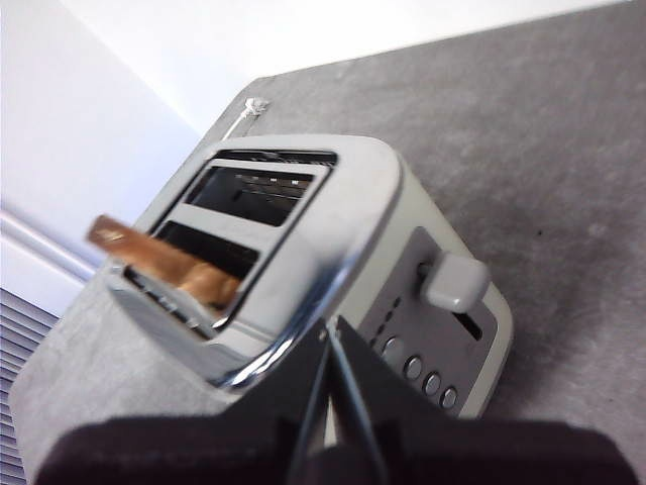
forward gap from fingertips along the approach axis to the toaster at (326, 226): 0.099 m
